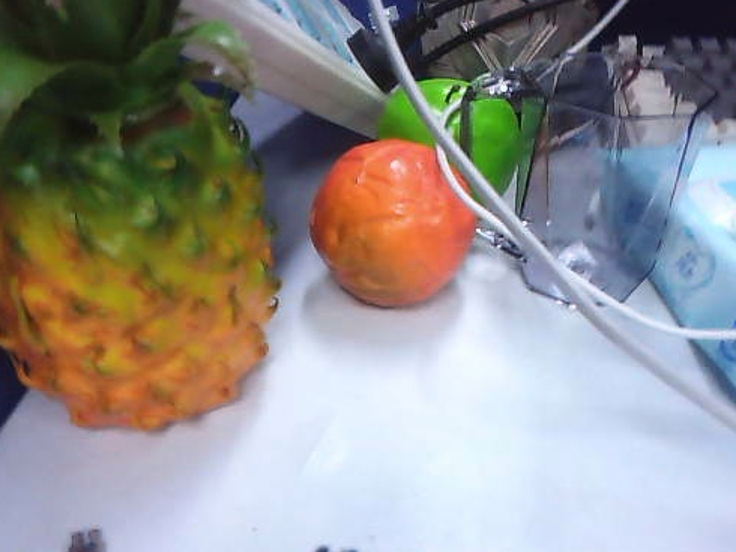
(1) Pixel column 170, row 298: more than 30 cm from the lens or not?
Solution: No.
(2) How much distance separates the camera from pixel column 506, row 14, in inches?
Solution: Approx. 17.4 in.
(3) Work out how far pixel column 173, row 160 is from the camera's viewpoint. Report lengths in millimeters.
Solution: Approx. 218 mm.
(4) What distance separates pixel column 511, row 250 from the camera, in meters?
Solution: Approx. 0.361 m.
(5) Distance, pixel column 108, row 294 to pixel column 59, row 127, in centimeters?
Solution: Approx. 5.2 cm.
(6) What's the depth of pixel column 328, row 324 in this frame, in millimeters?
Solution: Approx. 323 mm.
